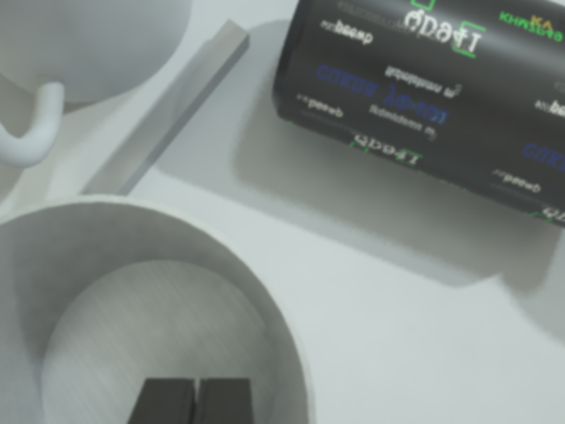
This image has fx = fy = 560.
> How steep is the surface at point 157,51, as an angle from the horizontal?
88 degrees
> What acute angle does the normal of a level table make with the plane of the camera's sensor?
79 degrees
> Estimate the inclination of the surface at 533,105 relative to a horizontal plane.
26 degrees
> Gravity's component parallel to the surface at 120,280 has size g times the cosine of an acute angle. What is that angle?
90 degrees
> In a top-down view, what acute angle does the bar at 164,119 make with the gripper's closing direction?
53 degrees
